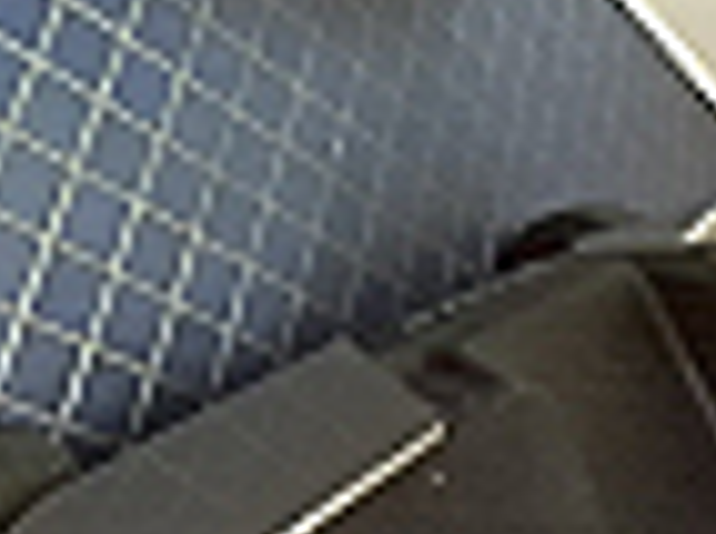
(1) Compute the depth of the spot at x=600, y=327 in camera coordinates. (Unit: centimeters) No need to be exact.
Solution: Depth: 56 cm.
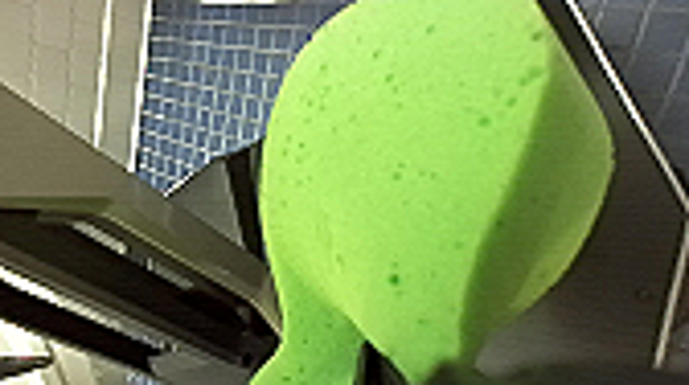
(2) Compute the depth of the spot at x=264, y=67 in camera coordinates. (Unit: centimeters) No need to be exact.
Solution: Depth: 81 cm.
